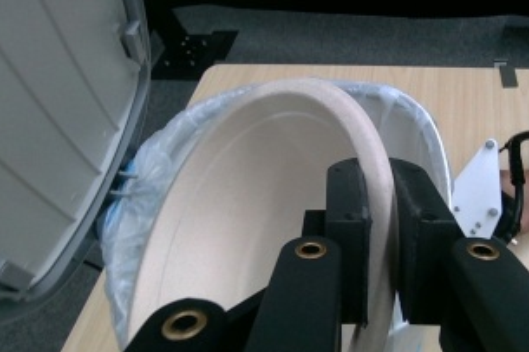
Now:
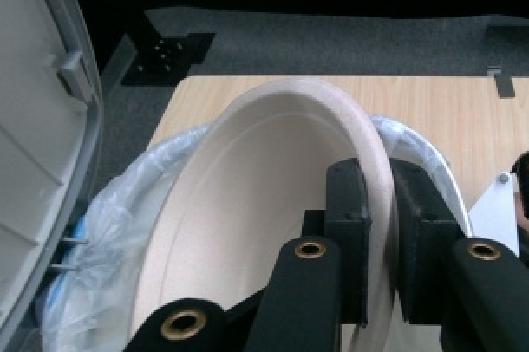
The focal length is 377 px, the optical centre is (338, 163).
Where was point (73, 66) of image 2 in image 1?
[133, 32]
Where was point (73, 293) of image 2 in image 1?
[125, 216]
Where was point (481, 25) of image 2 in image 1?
[498, 25]
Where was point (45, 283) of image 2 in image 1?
[104, 207]
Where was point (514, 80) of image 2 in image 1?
[517, 71]
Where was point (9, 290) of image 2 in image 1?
[81, 204]
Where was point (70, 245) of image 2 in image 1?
[123, 178]
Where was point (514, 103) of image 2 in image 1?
[516, 92]
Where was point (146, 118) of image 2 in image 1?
[171, 110]
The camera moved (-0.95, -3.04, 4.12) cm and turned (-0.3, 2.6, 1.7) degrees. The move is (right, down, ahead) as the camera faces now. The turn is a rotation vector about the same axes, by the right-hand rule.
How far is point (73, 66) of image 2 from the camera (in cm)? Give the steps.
Match in image 1: (133, 32)
Lens distortion: small
Corrected for the turn = (133, 32) rotated by (0.3, -2.6, -1.7) degrees = (106, 33)
Disparity in x = 106 − 73 = 33 px
Pixels from centre = 106 − 338 = -232 px
Depth = (focal length × move right − pixels from centre × move ahead) / disparity = (377 × (-0.95) − (-232) × 4.12) / 33 = (-358.15 − (-955.84)) / 33 = 597.69 / 33 = 18.1 cm
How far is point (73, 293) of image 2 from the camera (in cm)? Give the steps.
Match in image 1: (125, 216)
Lens distortion: small
Corrected for the turn = (125, 216) rotated by (0.3, -2.6, -1.7) degrees = (104, 222)
Disparity in y = 222 − 293 = -71 px
Pixels from centre = 222 − 163 = 59 px
Depth = (focal length × move down − pixels from centre × move ahead) / disparity = (377 × (-3.04) − 59 × 4.12) / (-71) = (-1146.08 − 243.08) / (-71) = -1389.16 / (-71) = 19.6 cm
